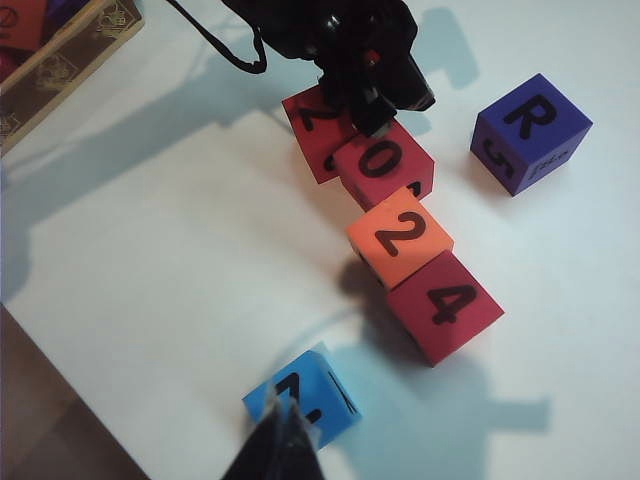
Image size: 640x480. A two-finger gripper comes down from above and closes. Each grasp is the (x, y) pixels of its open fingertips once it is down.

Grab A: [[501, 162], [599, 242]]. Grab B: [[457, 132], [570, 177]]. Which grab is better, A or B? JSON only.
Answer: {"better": "B", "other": "finger_hits_object"}

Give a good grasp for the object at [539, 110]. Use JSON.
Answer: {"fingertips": [[493, 96], [556, 192]]}

